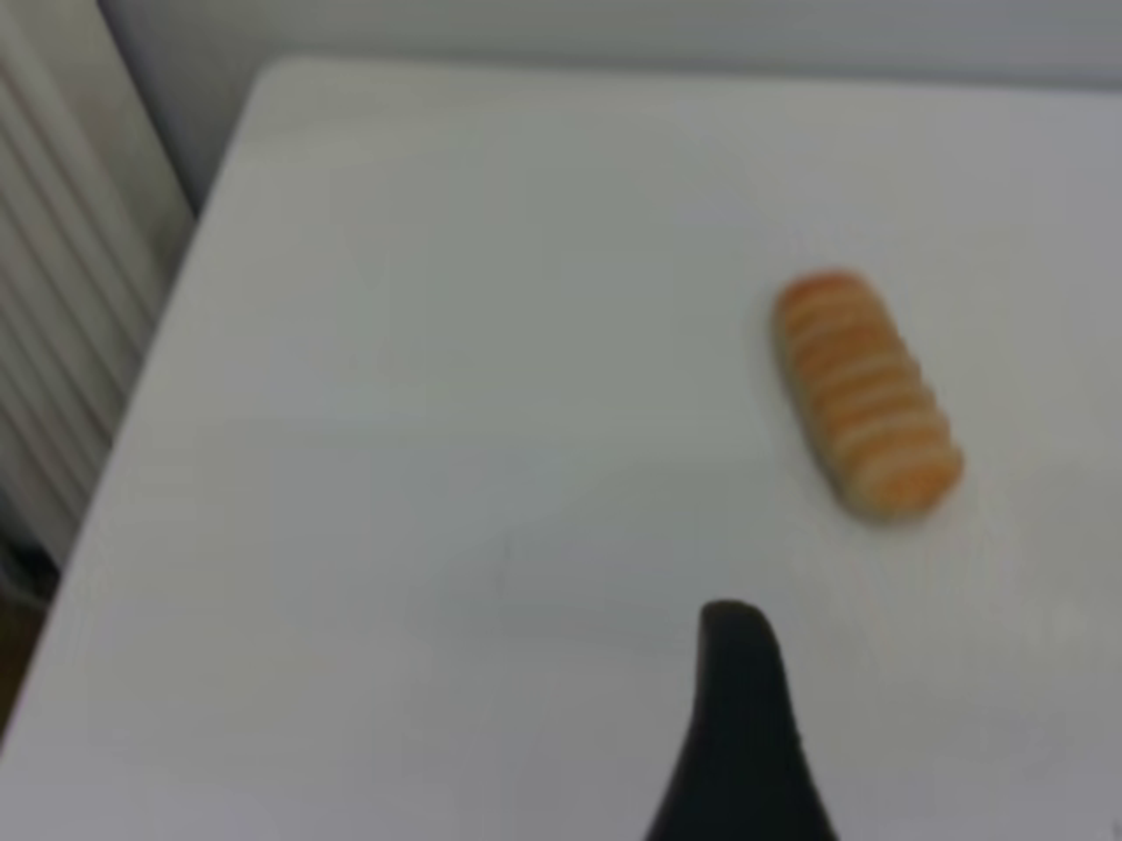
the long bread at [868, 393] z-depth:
0.53 metres
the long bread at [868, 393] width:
0.06 metres
